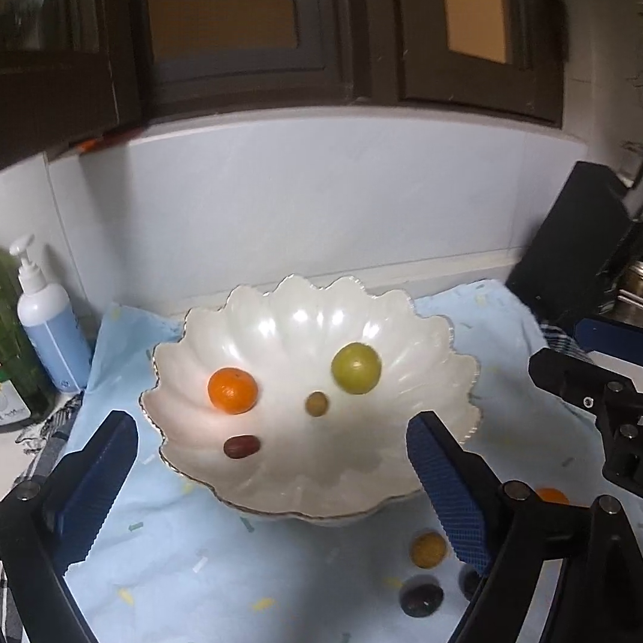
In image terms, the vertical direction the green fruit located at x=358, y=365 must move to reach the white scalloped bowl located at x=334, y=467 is down.
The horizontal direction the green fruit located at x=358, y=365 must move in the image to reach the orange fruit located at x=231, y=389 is left.
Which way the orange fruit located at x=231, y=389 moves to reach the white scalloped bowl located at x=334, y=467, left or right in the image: right.
